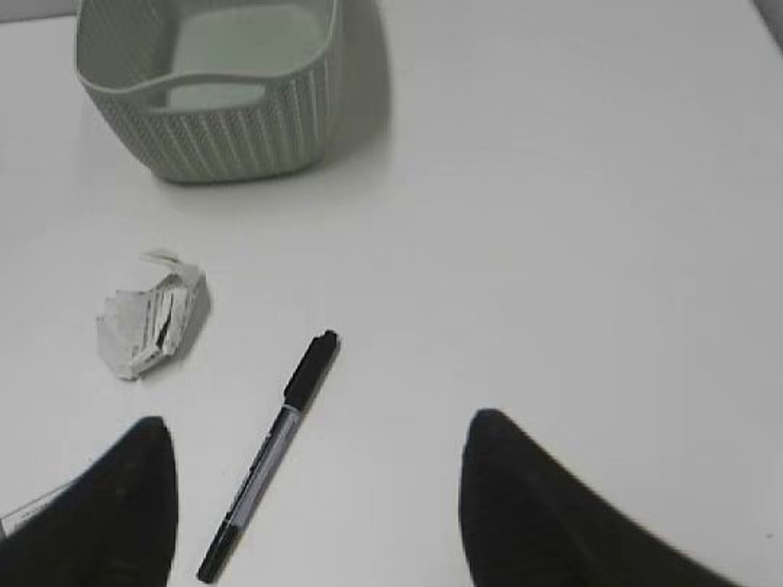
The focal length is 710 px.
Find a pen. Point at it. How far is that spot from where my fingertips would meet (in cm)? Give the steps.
Where the fingertips would meet: at (321, 470), depth ≈ 12.1 cm
Pen: at (306, 377), depth ≈ 36.1 cm
Ahead = object depth - fingertip depth = 36.1 - 12.1 = 24.0 cm
Right of the fingertips ≈ -1.0 cm
Down from the fingertips ≈ 0.3 cm
Distance = √(ahead² + right² + down²) = √(24.0² + (-1.0)² + 0.3²) = 24.0 cm
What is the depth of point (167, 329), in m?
0.38
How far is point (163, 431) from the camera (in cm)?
11.2
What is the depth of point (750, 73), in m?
0.45
